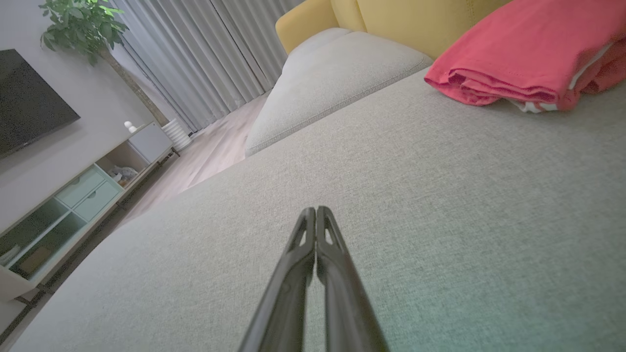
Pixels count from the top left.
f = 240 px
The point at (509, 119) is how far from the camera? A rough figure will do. The depth is 8 inches.
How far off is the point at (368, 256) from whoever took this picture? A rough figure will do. It's 7 inches away.
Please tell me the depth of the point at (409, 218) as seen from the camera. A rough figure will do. About 7 inches.
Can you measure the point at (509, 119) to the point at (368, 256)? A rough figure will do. Around 7 inches, point to point.
